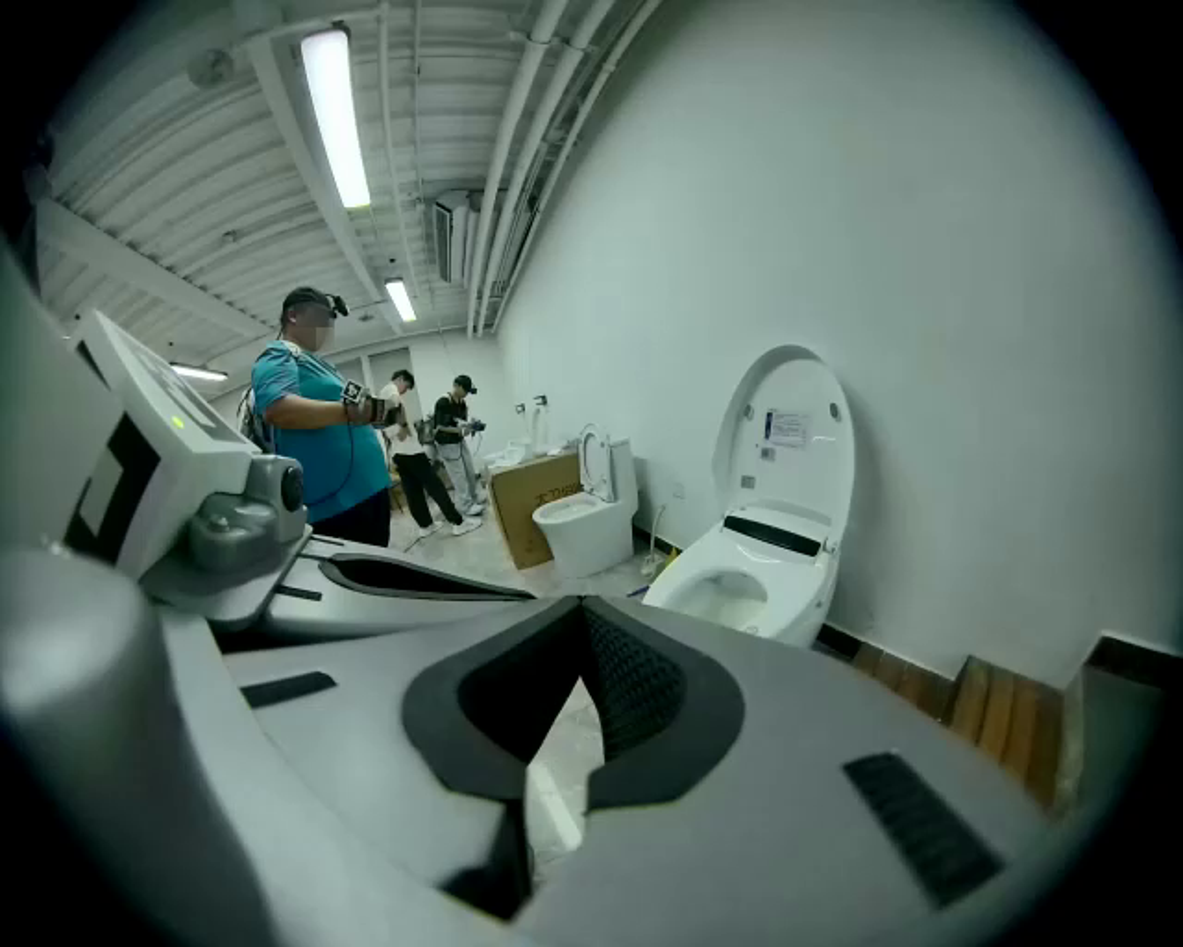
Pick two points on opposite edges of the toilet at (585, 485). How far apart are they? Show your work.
Physical size ~ 86.2 cm
Edge pixels: (585, 428), (585, 576)
Size in pixels = 576 - 428 = 148 px
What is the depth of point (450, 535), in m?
2.758
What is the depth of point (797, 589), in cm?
54.7
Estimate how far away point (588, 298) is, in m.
1.551
